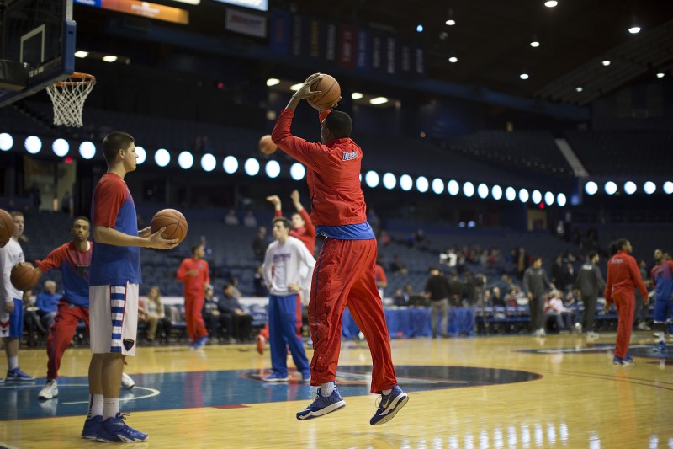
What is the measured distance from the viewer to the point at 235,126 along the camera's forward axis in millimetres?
29609

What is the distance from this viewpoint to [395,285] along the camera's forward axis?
2452cm

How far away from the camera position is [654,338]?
18.1 meters

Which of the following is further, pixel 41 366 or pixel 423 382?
pixel 41 366

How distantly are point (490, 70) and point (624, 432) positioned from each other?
32.9 m

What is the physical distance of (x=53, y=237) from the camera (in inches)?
804

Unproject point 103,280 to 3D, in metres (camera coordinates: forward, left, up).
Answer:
(5.08, 1.56, -0.38)

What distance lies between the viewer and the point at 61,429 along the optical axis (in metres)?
5.32

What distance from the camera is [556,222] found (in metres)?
37.0

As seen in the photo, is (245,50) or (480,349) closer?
(480,349)

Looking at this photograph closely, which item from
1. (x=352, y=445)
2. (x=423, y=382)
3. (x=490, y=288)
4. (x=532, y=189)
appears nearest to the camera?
(x=352, y=445)

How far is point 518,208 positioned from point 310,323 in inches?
1343

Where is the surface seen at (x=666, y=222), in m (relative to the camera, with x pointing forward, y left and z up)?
(36.34, -15.90, 0.08)

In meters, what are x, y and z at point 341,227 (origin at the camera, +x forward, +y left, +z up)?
(5.27, -0.04, -0.02)

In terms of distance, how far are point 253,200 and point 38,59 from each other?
22.9m

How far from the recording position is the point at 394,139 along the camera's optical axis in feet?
113

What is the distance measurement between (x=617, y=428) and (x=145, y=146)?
65.8 ft

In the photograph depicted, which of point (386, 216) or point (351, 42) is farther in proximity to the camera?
point (386, 216)

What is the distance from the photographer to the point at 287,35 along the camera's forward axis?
26.1 m

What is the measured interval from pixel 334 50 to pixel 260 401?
21.6 meters

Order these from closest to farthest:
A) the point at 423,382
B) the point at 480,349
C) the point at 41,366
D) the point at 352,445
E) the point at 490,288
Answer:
1. the point at 352,445
2. the point at 423,382
3. the point at 41,366
4. the point at 480,349
5. the point at 490,288

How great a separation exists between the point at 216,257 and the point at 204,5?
822 cm

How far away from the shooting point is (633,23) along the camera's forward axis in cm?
2816
